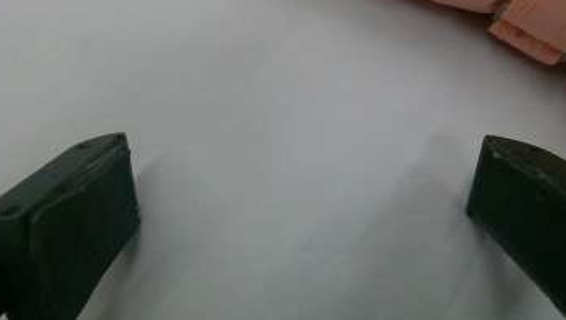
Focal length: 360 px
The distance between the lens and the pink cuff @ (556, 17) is ten centimetres.
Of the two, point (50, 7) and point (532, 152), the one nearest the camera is point (532, 152).
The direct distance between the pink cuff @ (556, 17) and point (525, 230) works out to seven centimetres.
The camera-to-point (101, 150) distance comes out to eight centimetres.
